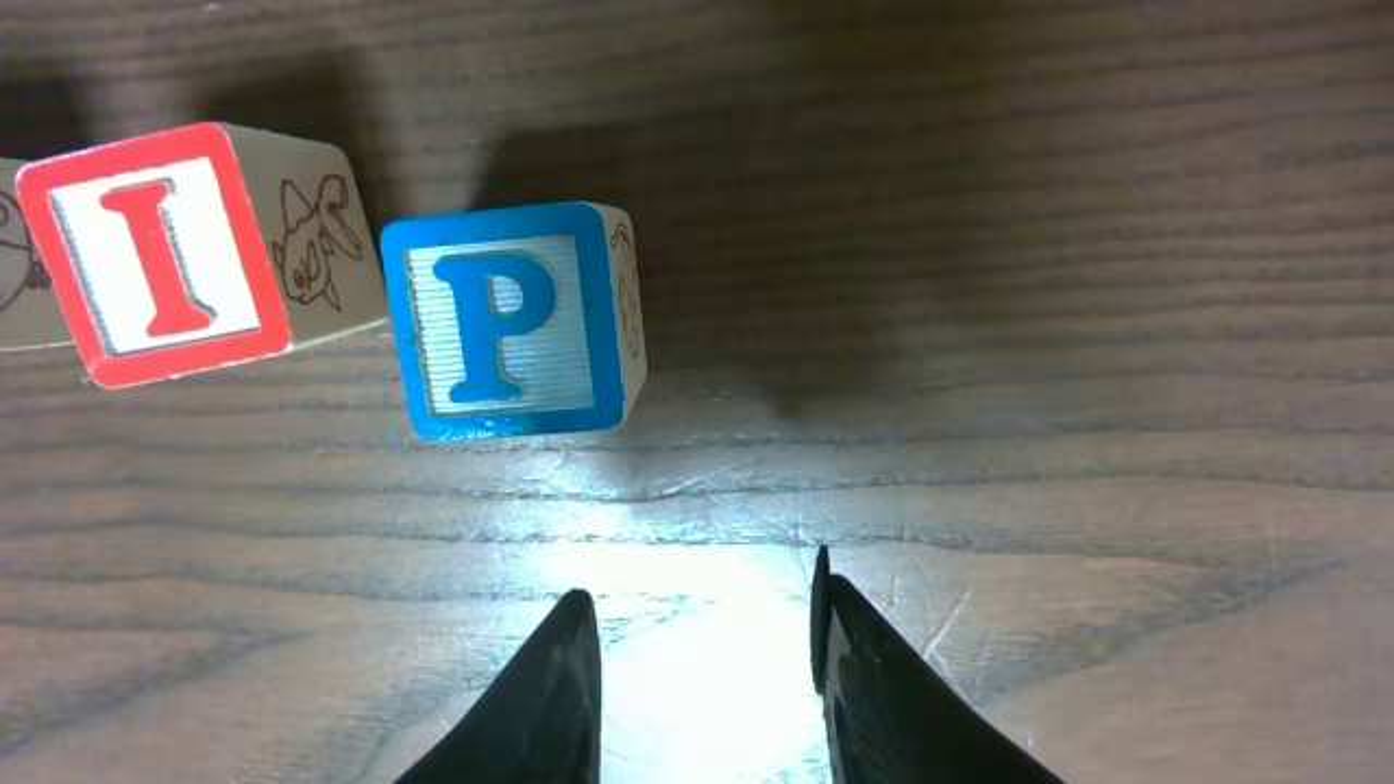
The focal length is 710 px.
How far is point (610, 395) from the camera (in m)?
0.093
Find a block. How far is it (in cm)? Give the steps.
Location: (201, 225)
Opposite edges: (174, 128), (230, 363)
Apparent size = √((230 − 174)² + (363 − 128)²) = 242 px
Physical size ≈ 3.0 cm
Distance = focal length × physical size / apparent size = 710 × 3.0 / 242 = 8.8 cm
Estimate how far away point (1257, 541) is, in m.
0.126
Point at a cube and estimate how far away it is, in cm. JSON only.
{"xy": [31, 316], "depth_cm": 10.8}
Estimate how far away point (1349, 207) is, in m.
0.113
